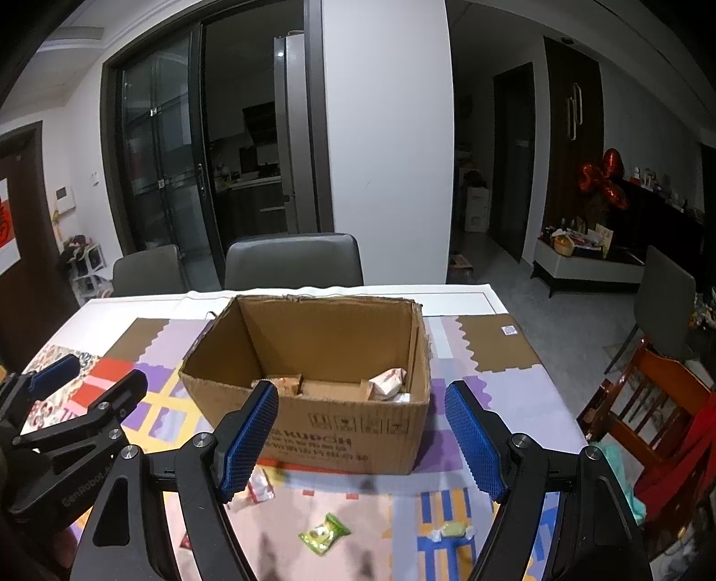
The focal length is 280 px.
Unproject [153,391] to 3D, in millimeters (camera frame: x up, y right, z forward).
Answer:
(-174, -370, 375)

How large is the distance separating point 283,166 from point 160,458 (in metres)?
1.644

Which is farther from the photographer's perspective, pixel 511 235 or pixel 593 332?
pixel 511 235

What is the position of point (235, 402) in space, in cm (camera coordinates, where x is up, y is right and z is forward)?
(-9.9, -11.1, 21.7)

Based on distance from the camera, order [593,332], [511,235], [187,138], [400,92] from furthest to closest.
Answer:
[511,235] → [593,332] → [187,138] → [400,92]

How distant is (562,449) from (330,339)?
1.170 ft

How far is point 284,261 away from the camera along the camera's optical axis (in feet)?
2.307

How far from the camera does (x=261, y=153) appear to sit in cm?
325.1

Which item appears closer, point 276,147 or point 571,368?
point 571,368

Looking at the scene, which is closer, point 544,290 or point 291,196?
point 291,196

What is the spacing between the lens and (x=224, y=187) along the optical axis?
3.120 m

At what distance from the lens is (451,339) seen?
1.566 ft

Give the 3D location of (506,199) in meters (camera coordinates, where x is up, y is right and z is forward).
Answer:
(1.075, 1.688, 2.738)

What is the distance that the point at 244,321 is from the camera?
35.6 centimetres

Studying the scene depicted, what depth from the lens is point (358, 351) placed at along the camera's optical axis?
35.7cm

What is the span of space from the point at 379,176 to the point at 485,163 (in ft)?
8.477

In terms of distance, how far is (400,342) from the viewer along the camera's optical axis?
1.119 ft

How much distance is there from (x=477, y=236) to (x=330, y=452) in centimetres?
343.2

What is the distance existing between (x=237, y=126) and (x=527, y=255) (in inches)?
145.11

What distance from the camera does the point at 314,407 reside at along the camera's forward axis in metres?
0.200

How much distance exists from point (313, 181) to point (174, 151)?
94.1 cm

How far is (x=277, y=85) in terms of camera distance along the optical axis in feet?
3.990

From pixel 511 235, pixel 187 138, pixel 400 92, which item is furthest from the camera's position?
pixel 511 235
